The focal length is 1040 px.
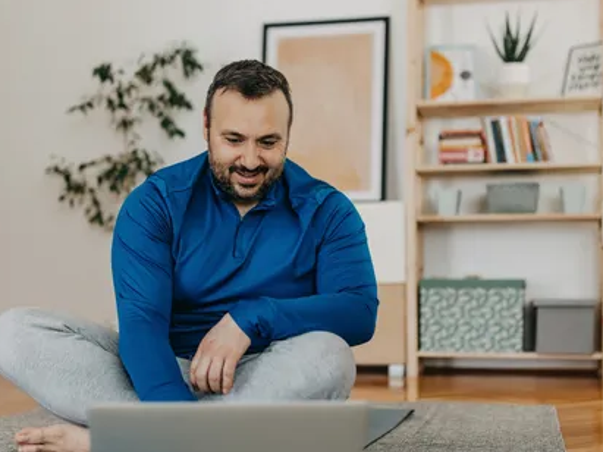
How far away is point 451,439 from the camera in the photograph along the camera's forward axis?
2441 mm

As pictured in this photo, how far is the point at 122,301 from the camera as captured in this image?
74.5 inches

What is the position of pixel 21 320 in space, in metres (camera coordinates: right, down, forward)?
(-0.53, 0.18, 1.94)

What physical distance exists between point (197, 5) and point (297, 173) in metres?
3.07

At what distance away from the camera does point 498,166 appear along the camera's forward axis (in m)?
4.34

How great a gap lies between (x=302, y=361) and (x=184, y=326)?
300 millimetres

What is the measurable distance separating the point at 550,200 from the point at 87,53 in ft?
7.66

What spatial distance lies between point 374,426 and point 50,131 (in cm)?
304

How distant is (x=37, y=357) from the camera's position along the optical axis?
6.22ft

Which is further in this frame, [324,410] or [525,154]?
[525,154]

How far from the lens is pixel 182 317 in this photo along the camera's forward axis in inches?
80.4

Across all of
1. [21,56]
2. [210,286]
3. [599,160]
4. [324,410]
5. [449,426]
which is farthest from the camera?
[21,56]

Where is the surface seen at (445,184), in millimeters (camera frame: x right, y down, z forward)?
(654, -190, 4721)

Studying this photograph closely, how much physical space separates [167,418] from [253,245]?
0.79 metres

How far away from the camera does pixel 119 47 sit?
16.6ft

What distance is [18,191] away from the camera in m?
5.16

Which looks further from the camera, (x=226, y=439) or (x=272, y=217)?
(x=272, y=217)

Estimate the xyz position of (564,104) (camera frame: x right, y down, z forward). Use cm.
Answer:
(112, -52, 444)

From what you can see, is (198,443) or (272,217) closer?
(198,443)

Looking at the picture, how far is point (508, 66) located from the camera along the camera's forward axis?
4422 millimetres

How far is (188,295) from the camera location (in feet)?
6.57

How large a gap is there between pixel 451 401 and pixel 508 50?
1745 millimetres

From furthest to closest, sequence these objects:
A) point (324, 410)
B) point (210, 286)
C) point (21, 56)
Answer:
point (21, 56) > point (210, 286) > point (324, 410)
